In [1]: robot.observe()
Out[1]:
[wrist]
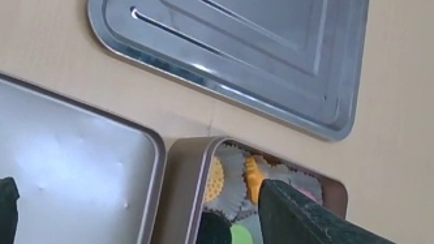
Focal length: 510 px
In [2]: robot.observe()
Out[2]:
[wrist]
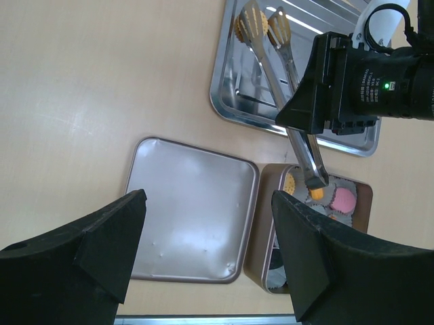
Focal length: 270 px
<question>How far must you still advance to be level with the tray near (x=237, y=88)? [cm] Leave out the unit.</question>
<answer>25.5</answer>
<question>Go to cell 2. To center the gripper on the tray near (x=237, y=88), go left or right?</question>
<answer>right</answer>
